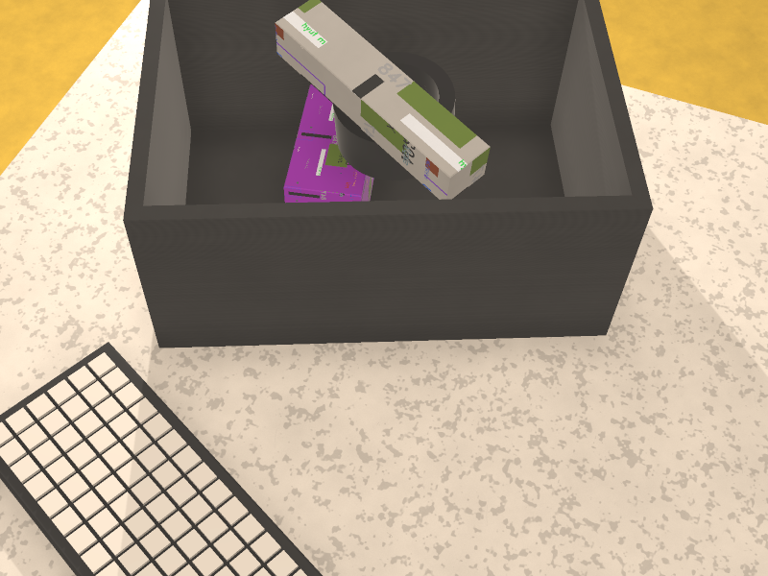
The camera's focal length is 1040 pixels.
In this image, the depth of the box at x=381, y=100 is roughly 32.0 inches.
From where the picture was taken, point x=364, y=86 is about 32.2 inches away.
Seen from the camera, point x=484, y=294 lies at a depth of 32.7 inches.
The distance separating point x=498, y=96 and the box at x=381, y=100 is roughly 8.5 inches.
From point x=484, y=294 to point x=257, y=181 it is 10.6 inches.
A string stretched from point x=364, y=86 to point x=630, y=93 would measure 14.4 inches.
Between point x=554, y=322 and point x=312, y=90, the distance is 12.0 inches.
